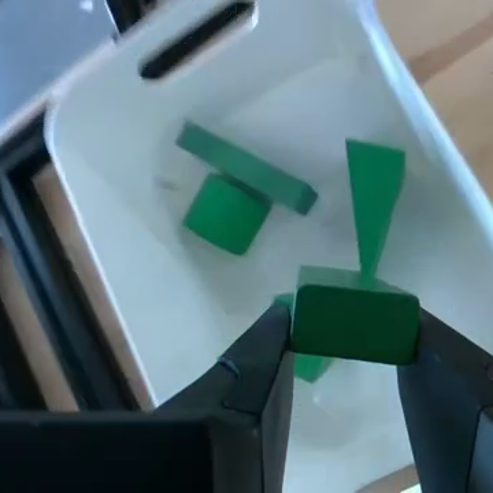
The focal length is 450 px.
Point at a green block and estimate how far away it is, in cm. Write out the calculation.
Position in the image: (251, 170)
Endpoints: (181, 134), (313, 204)
Apparent span = sqrt((313 - 181)**2 + (204 - 134)**2) = 149 px
Actual span ~ 7.5 cm
Depth = focal length * actual span / apparent span = 450 * 7.5 / 149 = 22.7 cm
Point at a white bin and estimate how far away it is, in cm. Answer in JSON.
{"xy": [296, 84], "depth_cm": 23.8}
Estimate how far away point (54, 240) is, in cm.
26.0
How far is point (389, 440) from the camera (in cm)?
21.2
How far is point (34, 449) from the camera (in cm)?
3.5
